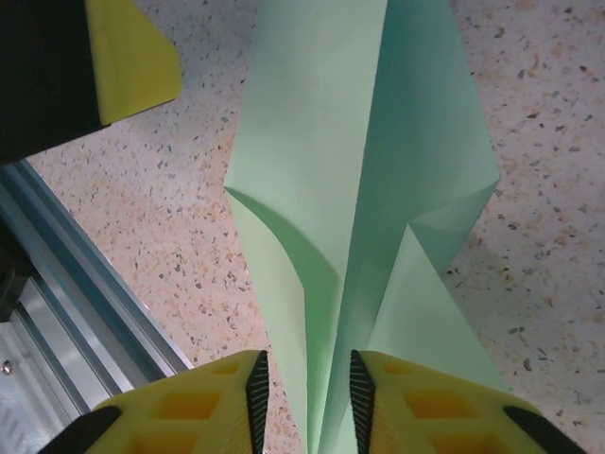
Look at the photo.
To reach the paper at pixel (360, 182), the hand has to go right.
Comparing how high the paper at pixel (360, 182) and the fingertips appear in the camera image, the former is higher.
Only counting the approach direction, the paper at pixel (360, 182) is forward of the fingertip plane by 7 cm.
